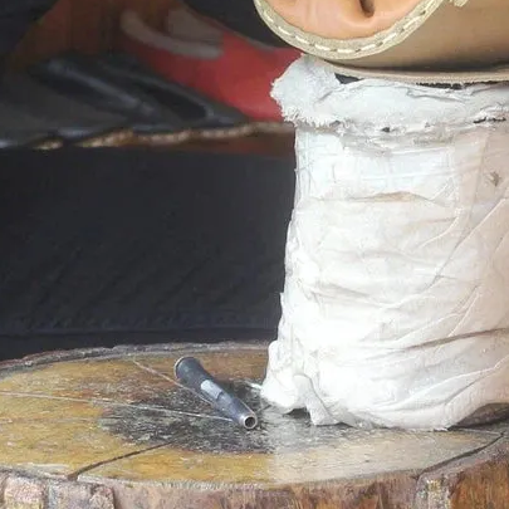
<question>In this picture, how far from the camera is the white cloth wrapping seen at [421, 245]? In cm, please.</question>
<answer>~130.9 cm</answer>
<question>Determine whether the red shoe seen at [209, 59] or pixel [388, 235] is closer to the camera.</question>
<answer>Pixel [388, 235]</answer>
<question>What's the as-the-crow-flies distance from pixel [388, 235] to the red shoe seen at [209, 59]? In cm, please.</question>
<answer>~95.1 cm</answer>
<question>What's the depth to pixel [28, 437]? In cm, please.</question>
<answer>~130.6 cm</answer>
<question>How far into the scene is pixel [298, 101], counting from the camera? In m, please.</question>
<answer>~1.339 m</answer>
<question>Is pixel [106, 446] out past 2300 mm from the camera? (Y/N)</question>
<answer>N</answer>
